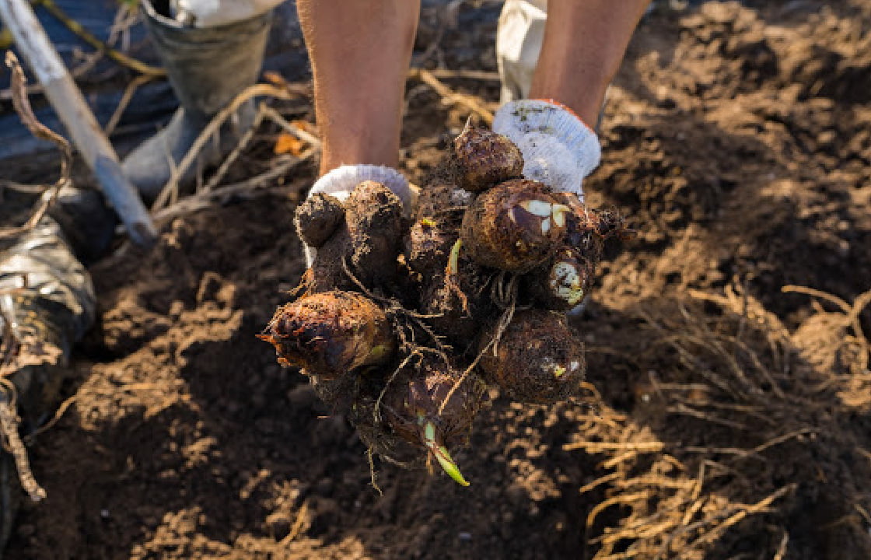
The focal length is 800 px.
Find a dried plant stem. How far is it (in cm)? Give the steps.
Pixel: (211, 134)
Endpoints: (152, 211), (267, 84)
Size in the image = √((267 - 152)² + (211 - 84)²) = 171 px
Actual size ≈ 19.9 cm
Distance from the camera = focal length · actual size / size in the image = 800 · 19.9 / 171 = 93.1 cm
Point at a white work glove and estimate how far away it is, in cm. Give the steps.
Pixel: (355, 177)
Endpoints: (303, 244), (399, 173)
Size in the image = √((399 - 303)² + (244 - 173)²) = 119 px
Actual size ≈ 9.3 cm
Distance from the camera = focal length · actual size / size in the image = 800 · 9.3 / 119 = 62.5 cm
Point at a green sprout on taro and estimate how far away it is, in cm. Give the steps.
Pixel: (441, 452)
Endpoints: (418, 416), (462, 485)
Size in the image = √((462 - 418)² + (485 - 416)²) = 82 px
Actual size ≈ 5.1 cm
Distance from the camera = focal length · actual size / size in the image = 800 · 5.1 / 82 = 49.8 cm
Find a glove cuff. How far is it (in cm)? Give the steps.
Pixel: (555, 128)
Endpoints: (501, 106), (595, 168)
Size in the image = √((595 - 501)² + (168 - 106)²) = 113 px
Actual size ≈ 8.8 cm
Distance from the camera = focal length · actual size / size in the image = 800 · 8.8 / 113 = 62.3 cm
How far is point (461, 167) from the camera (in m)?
0.527
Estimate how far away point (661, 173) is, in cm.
92.4
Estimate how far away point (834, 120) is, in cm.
100.5
